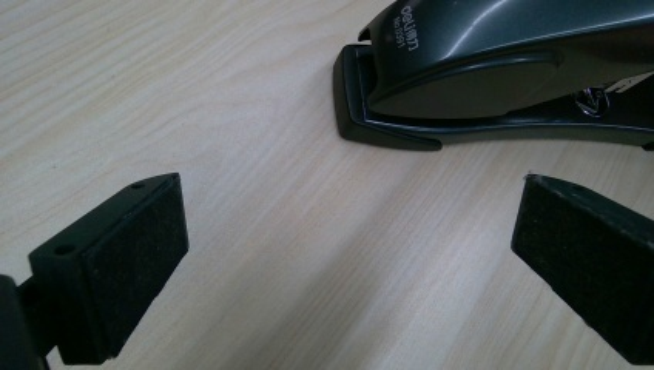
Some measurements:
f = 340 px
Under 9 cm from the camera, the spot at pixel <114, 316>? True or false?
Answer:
True.
